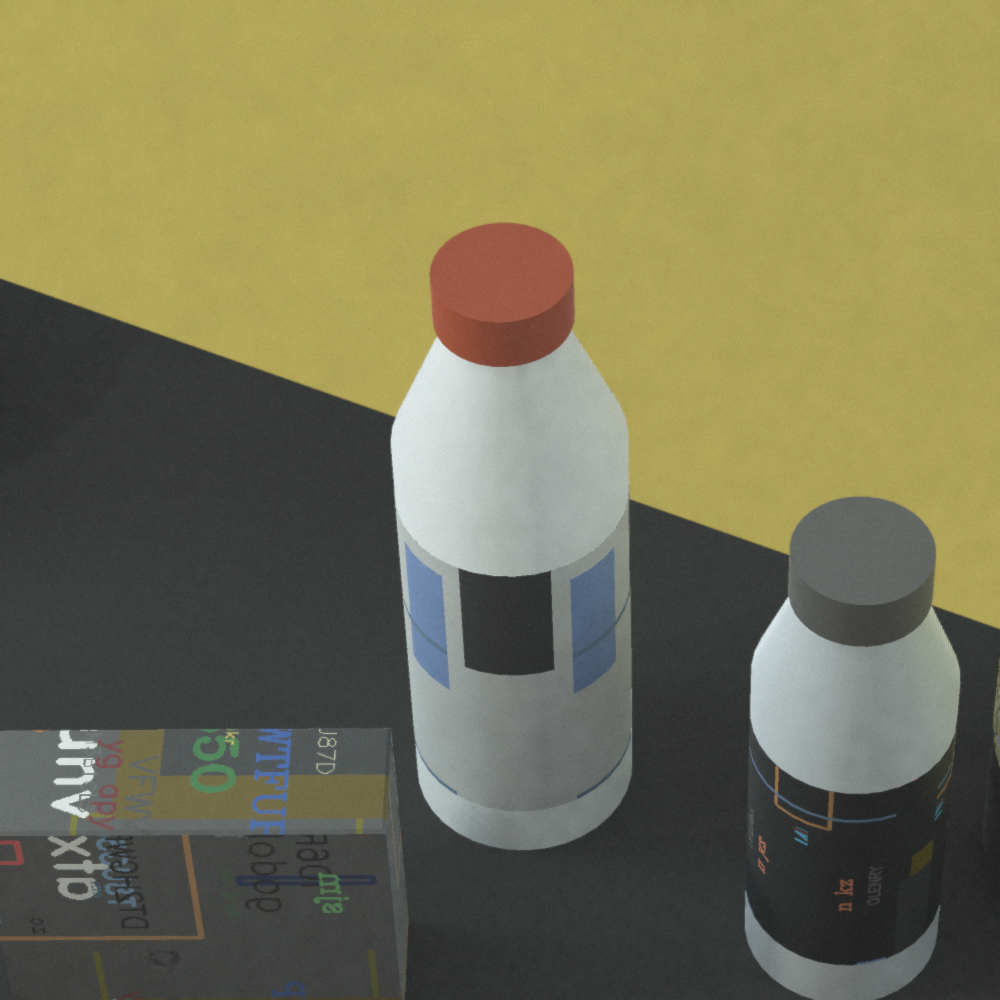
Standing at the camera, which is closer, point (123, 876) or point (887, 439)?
point (123, 876)

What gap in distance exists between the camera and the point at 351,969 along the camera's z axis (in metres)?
0.81

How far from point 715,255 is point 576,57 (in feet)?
0.63

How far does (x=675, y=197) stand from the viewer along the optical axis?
2.11 meters

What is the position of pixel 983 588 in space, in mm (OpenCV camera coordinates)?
(254, 46, 1897)

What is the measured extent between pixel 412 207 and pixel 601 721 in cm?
130.0

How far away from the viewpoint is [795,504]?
194.2cm

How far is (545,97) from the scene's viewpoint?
7.128 ft

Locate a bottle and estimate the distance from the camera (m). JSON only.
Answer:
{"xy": [514, 551], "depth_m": 0.777}

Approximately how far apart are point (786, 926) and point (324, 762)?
112mm

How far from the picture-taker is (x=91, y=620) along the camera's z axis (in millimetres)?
908

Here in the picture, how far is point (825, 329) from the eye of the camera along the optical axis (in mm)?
2031

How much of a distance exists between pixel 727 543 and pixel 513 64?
1.31m

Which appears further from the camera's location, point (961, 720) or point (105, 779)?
point (961, 720)

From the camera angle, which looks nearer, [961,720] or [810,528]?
[810,528]

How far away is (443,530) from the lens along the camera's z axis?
2.554ft

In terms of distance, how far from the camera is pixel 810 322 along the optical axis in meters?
2.04

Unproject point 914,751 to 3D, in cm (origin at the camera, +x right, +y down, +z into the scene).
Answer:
(8.7, 5.3, 76.0)
